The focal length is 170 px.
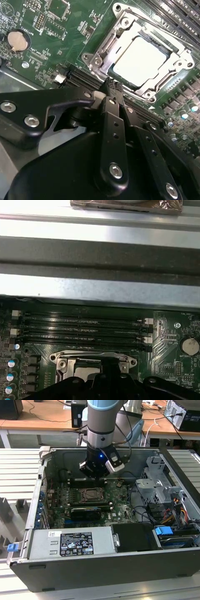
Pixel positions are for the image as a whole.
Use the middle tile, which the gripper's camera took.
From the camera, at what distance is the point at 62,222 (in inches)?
9.27

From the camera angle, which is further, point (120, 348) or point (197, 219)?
point (197, 219)

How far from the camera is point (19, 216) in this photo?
0.23 m

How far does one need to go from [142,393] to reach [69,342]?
12.0 cm

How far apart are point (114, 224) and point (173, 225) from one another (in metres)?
0.09

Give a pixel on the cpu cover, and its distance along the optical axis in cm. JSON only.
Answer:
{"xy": [62, 360], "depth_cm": 18.8}

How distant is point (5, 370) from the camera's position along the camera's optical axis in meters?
0.19

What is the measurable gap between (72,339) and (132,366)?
77 mm

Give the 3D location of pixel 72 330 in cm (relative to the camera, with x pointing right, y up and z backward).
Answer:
(-3.3, -3.6, -19.5)

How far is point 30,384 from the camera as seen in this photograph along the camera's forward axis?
0.604 feet

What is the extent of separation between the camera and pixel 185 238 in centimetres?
23.4

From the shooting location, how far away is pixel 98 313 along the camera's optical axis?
19.7 cm

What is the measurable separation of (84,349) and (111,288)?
0.511 ft

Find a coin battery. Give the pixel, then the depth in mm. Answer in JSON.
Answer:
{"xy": [189, 345], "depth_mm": 190}

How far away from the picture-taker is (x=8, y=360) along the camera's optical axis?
191 millimetres

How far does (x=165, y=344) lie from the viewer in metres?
0.20

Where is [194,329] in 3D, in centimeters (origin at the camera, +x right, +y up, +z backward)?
(11.4, -3.5, -19.9)

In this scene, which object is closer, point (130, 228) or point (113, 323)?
point (113, 323)

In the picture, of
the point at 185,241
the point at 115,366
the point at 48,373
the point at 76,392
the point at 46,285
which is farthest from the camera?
the point at 185,241
